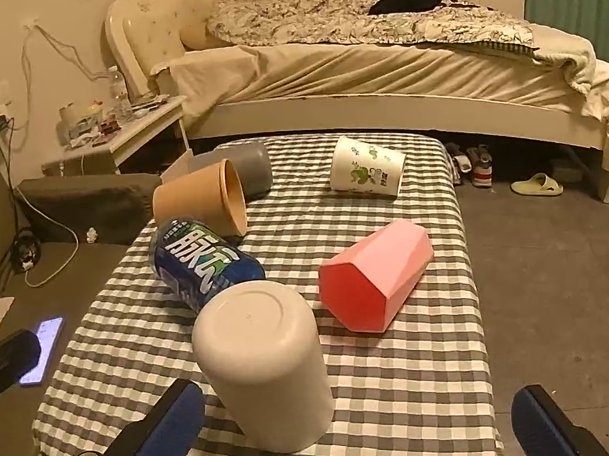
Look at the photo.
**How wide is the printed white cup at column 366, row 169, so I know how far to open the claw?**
approximately 81 mm

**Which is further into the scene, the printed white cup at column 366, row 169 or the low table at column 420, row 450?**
the printed white cup

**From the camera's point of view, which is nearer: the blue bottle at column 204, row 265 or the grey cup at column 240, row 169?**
the blue bottle

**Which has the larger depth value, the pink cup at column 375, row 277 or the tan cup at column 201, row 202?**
the tan cup

